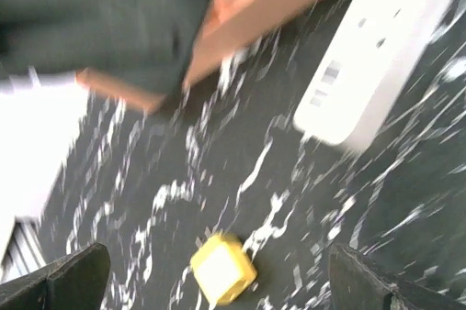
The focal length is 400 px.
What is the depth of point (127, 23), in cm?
16.3
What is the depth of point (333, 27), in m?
0.314
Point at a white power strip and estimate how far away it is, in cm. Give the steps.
Location: (397, 10)
Opposite edges: (337, 31), (411, 72)
Apparent span = √((411 - 337)² + (72 - 31)²) = 85 px
True span ≈ 5.7 cm
Distance from the camera = focal length · true span / apparent span = 400 · 5.7 / 85 = 26.8 cm
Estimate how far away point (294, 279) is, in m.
0.303
